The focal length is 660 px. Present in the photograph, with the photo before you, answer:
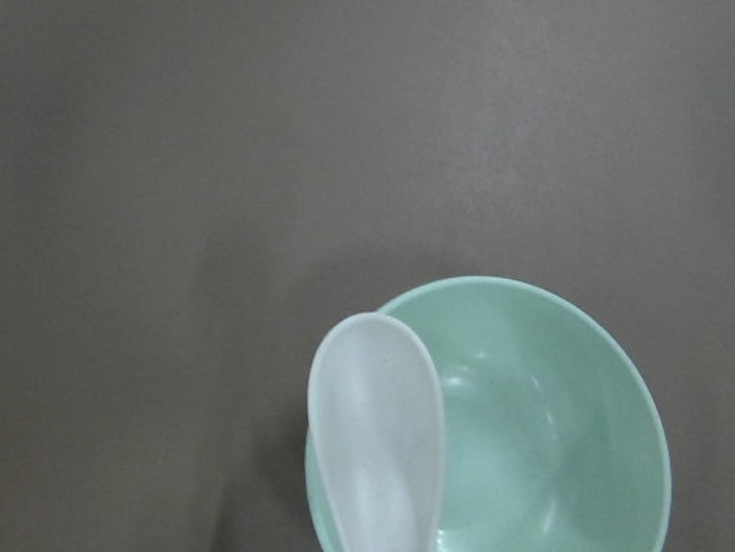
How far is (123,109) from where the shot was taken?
304 millimetres

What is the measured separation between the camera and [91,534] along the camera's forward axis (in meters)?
0.249

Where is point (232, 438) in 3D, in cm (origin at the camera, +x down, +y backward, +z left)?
(6.7, -27.1, 5.6)

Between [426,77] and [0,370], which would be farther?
[426,77]

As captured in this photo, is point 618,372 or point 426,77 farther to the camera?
point 426,77

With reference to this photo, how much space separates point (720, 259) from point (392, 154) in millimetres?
181

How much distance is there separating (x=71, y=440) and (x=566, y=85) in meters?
0.301

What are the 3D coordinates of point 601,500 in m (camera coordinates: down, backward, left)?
(0.088, -0.261, -0.091)

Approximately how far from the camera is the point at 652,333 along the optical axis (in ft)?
1.071

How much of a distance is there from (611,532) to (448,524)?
0.062m

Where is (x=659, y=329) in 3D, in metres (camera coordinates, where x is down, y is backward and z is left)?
(0.026, -0.328, -0.144)

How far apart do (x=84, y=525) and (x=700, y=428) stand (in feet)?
0.901

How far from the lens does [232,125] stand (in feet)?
1.028

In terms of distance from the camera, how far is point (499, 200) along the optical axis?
0.331 m

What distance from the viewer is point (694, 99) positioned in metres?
0.378

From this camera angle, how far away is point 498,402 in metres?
0.285

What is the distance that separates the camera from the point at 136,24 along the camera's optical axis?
31.9 cm

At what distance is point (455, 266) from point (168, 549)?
6.82 inches

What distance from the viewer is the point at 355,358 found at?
0.612ft

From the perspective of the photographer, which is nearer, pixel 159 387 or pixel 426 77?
pixel 159 387

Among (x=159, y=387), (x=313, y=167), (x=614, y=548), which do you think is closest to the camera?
(x=614, y=548)

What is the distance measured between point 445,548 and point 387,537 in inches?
4.62

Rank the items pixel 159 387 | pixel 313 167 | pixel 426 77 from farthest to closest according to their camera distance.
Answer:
pixel 426 77 → pixel 313 167 → pixel 159 387
